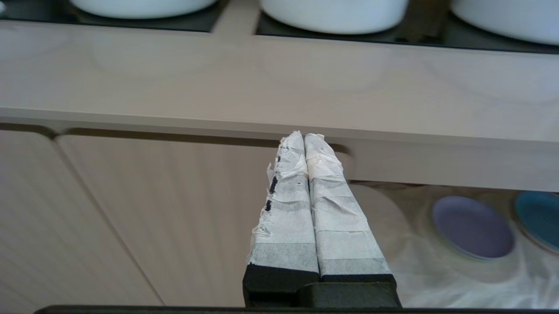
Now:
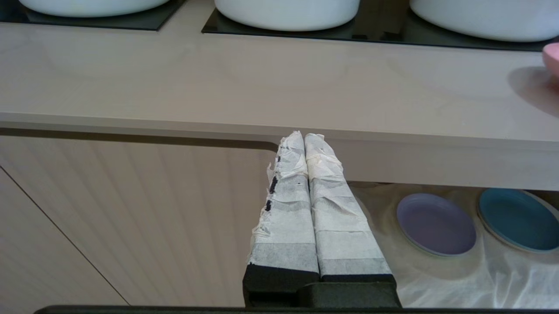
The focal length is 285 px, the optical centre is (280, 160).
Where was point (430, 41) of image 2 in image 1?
[477, 45]
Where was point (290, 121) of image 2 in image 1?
[363, 123]
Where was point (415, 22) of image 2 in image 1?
[457, 26]
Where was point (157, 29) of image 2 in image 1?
[208, 31]
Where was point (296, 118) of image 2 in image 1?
[368, 120]
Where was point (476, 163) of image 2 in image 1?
[541, 165]
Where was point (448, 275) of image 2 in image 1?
[487, 279]
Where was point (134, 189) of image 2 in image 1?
[195, 188]
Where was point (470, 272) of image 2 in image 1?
[510, 276]
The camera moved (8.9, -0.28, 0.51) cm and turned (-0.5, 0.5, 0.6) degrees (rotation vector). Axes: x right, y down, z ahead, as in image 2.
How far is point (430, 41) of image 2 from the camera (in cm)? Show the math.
In image 1: (477, 45)
Lens distortion: small
With the camera's turn undone = (477, 45) rotated by (0.5, -0.5, -0.6) degrees = (473, 41)
Parallax in x = 473 - 430 = 43 px
Pixels from centre = 473 - 280 = 193 px
Depth = (focal length × move right - pixels from centre × move ahead) / parallax = (285 × 8.9 - 193 × 0.51) / 43 = (2536.5 - 98.43) / 43 = 2438.07 / 43 = 56.7 cm
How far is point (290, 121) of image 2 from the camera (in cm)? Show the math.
In image 1: (363, 123)
Lens distortion: small
With the camera's turn undone = (363, 123) rotated by (0.5, -0.5, -0.6) degrees = (360, 120)
Parallax in x = 360 - 290 = 70 px
Pixels from centre = 360 - 280 = 80 px
Depth = (focal length × move right - pixels from centre × move ahead) / parallax = (285 × 8.9 - 80 × 0.51) / 70 = (2536.5 - 40.8) / 70 = 2495.7 / 70 = 35.7 cm
